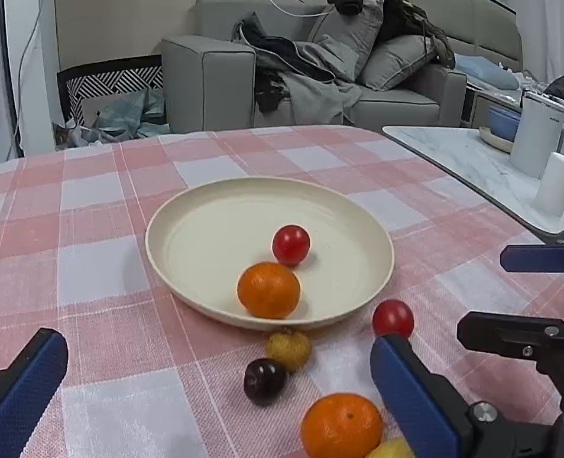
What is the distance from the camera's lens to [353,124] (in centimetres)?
162.7

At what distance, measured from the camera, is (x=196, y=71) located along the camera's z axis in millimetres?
1355

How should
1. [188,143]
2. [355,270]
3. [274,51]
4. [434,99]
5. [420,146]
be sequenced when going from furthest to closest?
[434,99], [274,51], [420,146], [188,143], [355,270]

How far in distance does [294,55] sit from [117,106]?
1036 millimetres

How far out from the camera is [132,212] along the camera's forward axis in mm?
404

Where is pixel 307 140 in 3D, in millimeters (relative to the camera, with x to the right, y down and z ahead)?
(51, -164, 665)

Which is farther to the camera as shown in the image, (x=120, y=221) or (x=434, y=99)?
(x=434, y=99)

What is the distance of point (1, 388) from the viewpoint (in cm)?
6.6

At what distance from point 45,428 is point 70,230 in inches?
9.64

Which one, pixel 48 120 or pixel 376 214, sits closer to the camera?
pixel 376 214

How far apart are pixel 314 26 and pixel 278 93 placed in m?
0.821

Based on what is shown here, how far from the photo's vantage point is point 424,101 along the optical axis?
182.3 cm

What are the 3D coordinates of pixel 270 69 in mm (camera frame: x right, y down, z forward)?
(-31, -694, 1483)

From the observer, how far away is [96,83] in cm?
172.6

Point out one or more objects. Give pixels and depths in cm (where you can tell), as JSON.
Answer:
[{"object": "white kettle", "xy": [538, 140]}, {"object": "cream plate", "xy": [169, 235], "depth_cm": 35.0}, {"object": "red tomato", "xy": [291, 244], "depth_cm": 33.1}, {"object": "marble side table", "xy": [464, 158], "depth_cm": 105.2}, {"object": "grey sofa", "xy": [210, 85], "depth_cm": 136.3}]

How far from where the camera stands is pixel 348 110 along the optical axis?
160.5cm

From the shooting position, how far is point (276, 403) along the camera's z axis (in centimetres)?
22.6

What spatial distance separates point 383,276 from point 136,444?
237 mm
